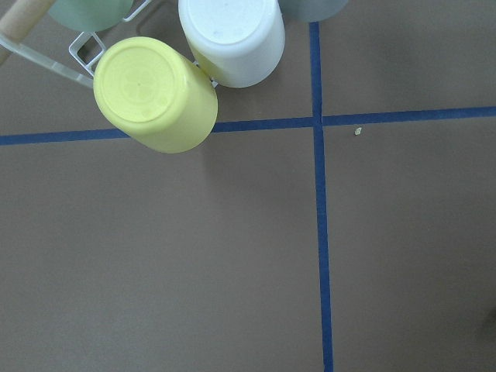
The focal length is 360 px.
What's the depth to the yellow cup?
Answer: approx. 8.3 inches
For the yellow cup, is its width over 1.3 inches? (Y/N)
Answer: Y
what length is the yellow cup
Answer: approx. 3.7 inches
